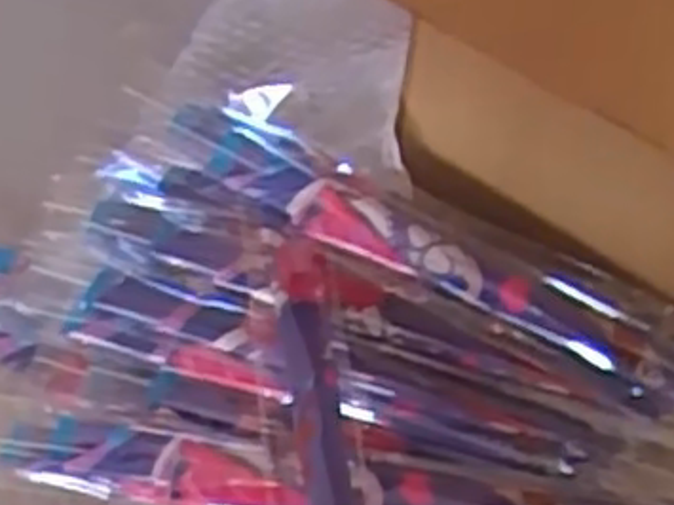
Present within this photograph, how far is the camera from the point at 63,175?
1282 millimetres

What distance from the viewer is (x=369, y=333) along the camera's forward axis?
1.138 metres

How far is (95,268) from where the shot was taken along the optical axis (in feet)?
3.910

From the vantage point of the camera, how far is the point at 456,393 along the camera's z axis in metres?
1.113

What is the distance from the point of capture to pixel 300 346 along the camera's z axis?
3.722 ft

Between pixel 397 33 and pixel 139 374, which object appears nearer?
pixel 139 374

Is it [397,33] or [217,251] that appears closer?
[217,251]

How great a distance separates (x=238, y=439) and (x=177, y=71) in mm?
513

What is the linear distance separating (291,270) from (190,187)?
151mm

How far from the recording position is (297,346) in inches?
44.66

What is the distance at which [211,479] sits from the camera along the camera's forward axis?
1.084 m

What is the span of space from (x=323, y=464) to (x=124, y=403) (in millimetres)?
204

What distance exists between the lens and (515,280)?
116.6cm

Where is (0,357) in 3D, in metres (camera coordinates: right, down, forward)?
(-0.325, 0.102, 1.163)

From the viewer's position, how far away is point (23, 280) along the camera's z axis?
47.15 inches

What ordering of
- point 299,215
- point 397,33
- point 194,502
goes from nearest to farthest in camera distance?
point 194,502 < point 299,215 < point 397,33

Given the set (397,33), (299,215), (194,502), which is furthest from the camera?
(397,33)

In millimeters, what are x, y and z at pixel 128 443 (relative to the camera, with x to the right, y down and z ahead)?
(-190, 174, 1099)

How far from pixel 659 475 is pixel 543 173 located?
0.287 metres

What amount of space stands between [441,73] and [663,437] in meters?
0.383

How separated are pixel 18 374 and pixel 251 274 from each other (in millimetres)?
243

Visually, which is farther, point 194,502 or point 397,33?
point 397,33

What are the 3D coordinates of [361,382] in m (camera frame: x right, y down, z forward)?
(0.022, 0.120, 1.120)
